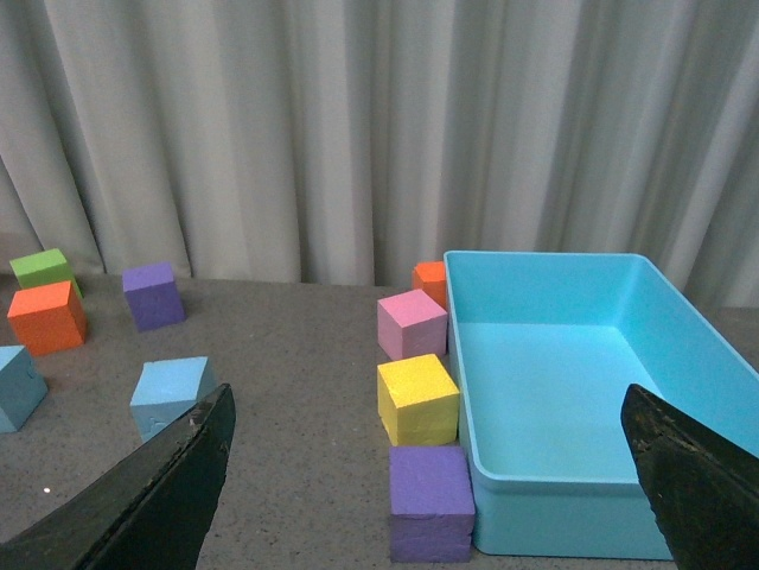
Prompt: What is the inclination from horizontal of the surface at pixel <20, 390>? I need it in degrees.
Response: 89

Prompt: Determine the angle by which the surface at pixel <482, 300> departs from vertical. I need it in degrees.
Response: 5

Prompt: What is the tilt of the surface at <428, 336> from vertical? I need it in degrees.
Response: 0

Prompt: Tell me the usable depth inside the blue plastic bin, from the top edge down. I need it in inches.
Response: 3.7

